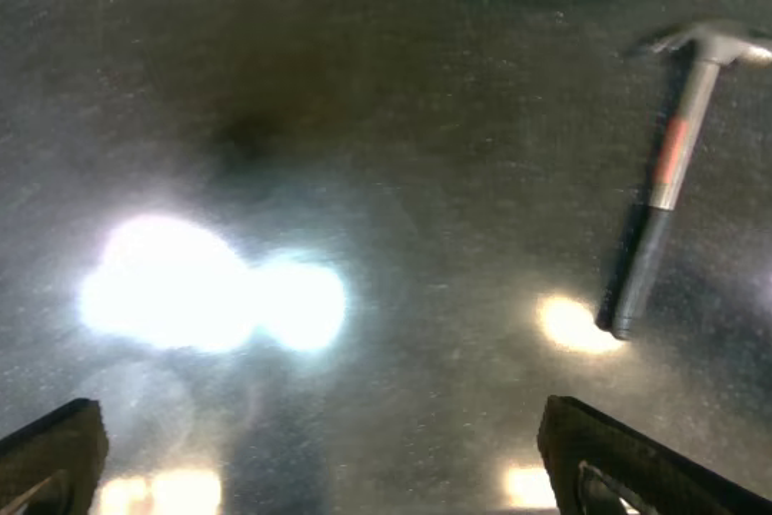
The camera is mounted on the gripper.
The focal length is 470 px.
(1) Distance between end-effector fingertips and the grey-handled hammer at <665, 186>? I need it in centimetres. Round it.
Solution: Roughly 27 centimetres.
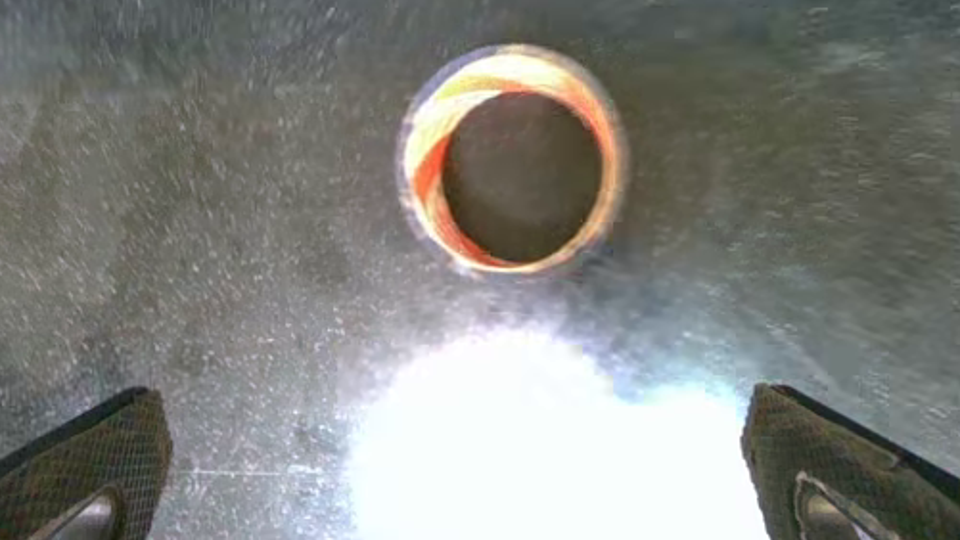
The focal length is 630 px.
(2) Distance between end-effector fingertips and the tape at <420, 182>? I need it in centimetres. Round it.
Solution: Roughly 16 centimetres.
